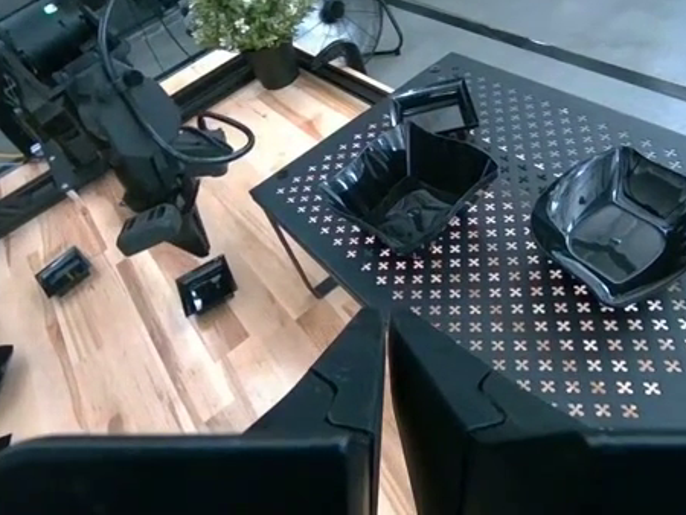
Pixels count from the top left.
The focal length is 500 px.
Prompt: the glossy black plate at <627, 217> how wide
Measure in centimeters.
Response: 7.9 cm or so.

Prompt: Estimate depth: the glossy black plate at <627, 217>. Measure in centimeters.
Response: That's 27.5 cm.

